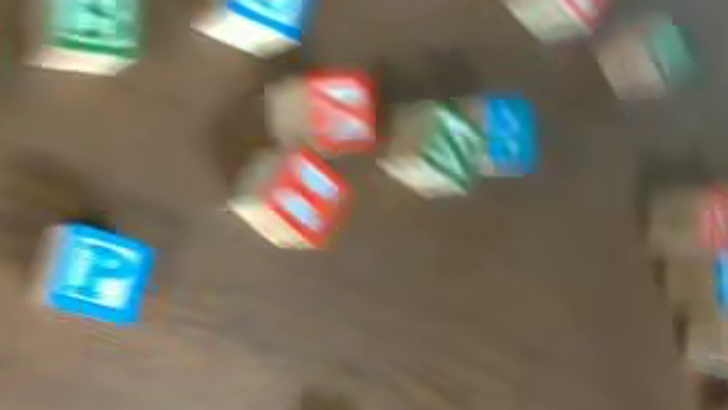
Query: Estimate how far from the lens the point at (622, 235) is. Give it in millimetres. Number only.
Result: 469
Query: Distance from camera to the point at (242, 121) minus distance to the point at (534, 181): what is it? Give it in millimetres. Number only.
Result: -103
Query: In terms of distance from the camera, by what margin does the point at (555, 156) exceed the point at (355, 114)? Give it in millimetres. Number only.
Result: 117
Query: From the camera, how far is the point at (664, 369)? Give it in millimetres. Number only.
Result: 487
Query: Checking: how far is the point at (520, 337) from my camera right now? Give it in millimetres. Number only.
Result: 418
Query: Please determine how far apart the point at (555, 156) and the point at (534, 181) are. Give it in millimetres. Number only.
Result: 22
